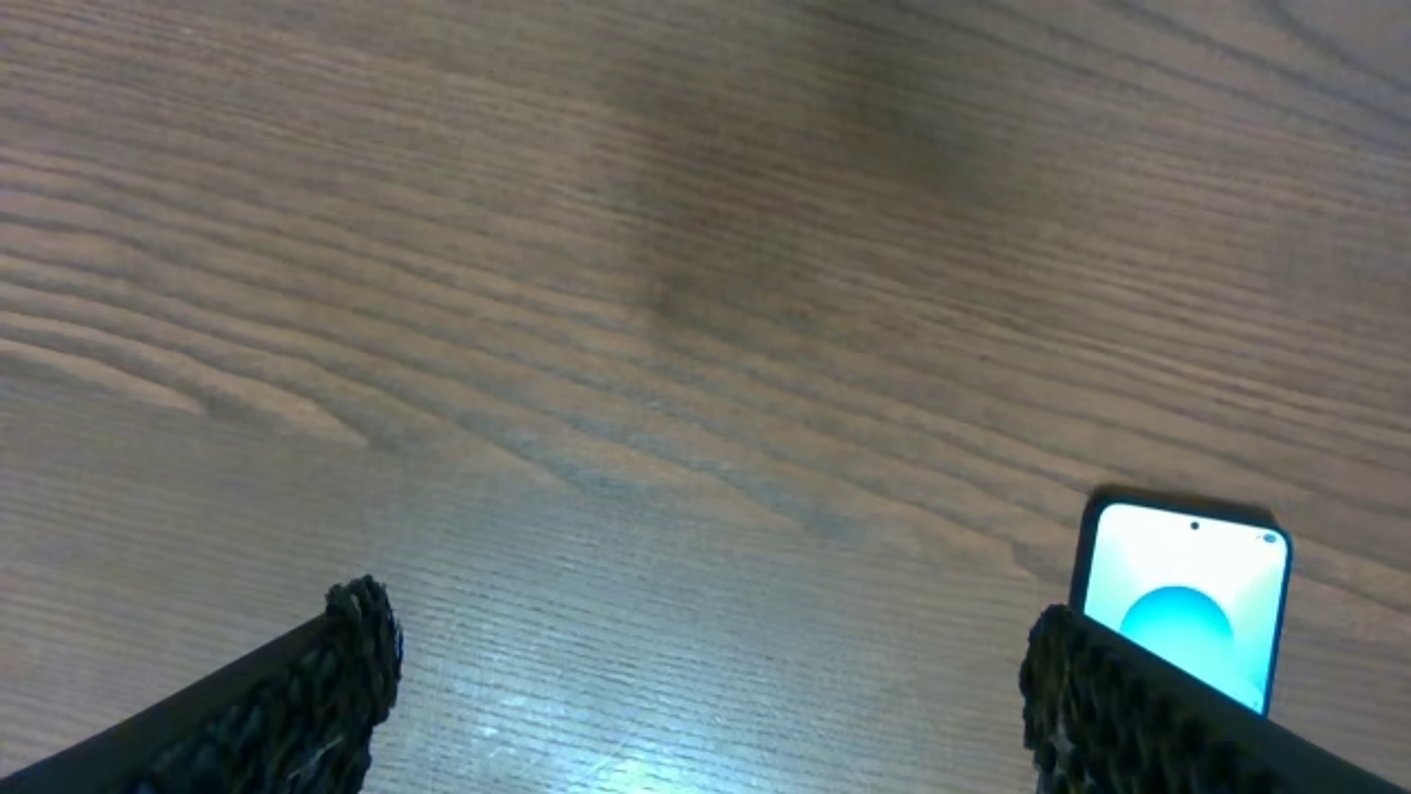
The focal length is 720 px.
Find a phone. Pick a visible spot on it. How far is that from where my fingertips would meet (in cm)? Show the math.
Where the fingertips would meet: pixel (703, 652), depth ≈ 9.5 cm
Phone: pixel (1182, 565), depth ≈ 26.3 cm
Ahead = object depth - fingertip depth = 26.3 - 9.5 = 16.8 cm
Right of the fingertips ≈ 17.6 cm
Down from the fingertips ≈ 2.8 cm
Total distance = sqrt(ahead^2 + right^2 + down^2) = sqrt(16.8^2 + 17.6^2 + 2.8^2) = 24.5 cm
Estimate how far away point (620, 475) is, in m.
0.265
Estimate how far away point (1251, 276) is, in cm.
27.6
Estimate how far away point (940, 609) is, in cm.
26.8
